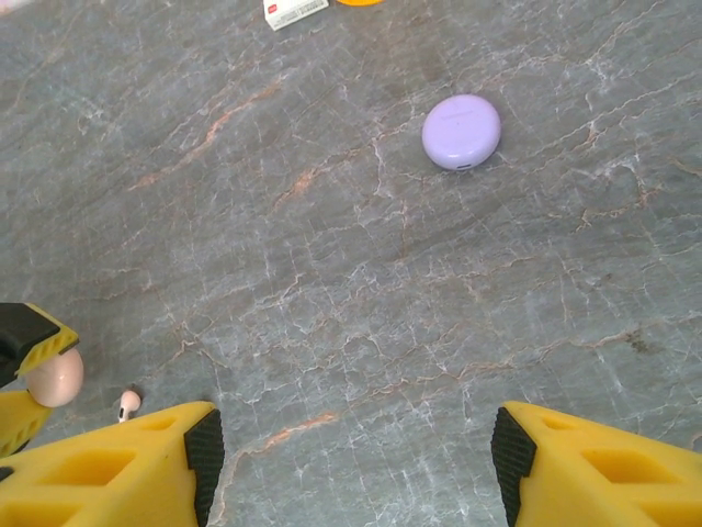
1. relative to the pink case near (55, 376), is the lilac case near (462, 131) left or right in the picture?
Right.
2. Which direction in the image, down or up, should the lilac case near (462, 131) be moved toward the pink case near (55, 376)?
Down.
